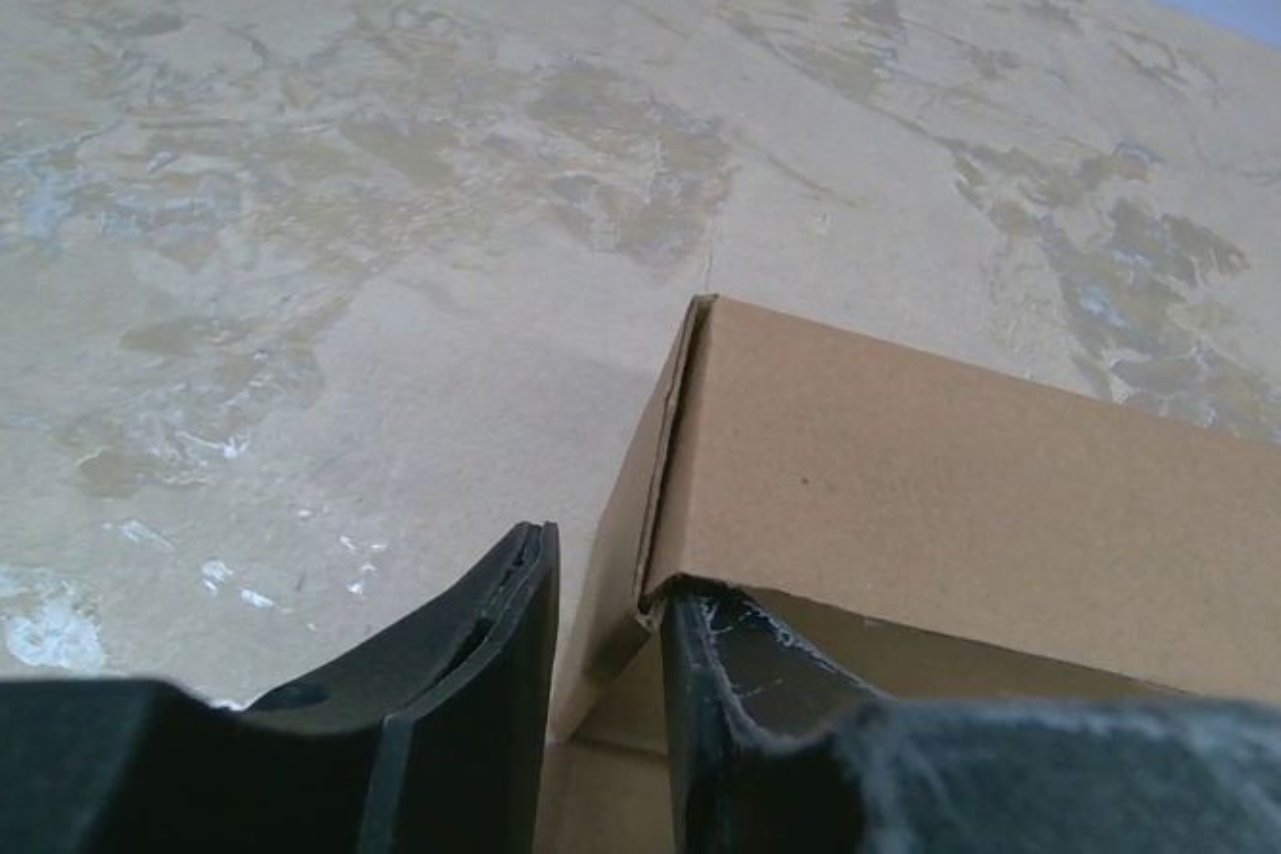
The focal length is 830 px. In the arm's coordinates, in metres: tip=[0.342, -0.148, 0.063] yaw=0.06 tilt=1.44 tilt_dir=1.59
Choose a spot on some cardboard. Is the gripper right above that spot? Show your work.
Cardboard: at (1011, 539)
Spot straight below the gripper: (606, 541)
Gap right in the picture ≈ 0.047 m
Gap up in the picture ≈ -0.016 m
Picture right, in the arm's axes = (cos(yaw), sin(yaw)) = (cos(0.06), sin(0.06)) = (0.998, 0.060)
Picture up, in the arm's axes = (-sin(yaw), cos(yaw)) = (-0.060, 0.998)
Move = gap right × picture right + gap up × picture up = 0.047 × (0.998, 0.060) + (-0.016) × (-0.060, 0.998) = (0.048, -0.013) m
Target = tip + move = (0.342, -0.148) + (0.048, -0.013) = (0.390, -0.161) m
Length of the move = √(0.048² + (-0.013)²) = 0.050 m
Lined up (within 0.02 m)? 0.050 ≥ 0.02, so no
